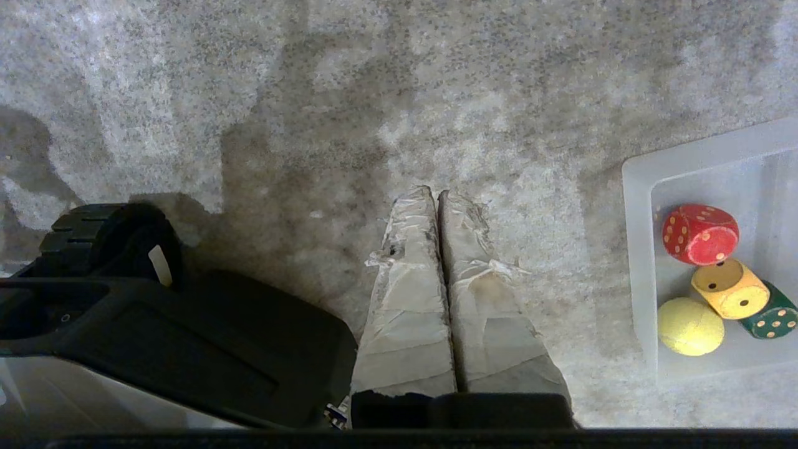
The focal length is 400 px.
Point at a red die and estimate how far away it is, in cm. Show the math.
Position in the image: (699, 233)
Opposite edges: (693, 265), (707, 205)
Size in the image = √((707 - 693)² + (265 - 205)²) = 62 px
Actual size ≈ 6.3 cm
Distance = focal length × actual size / size in the image = 400 × 6.3 / 62 = 40.6 cm
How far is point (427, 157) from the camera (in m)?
0.418
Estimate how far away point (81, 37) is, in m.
0.381
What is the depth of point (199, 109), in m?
0.407
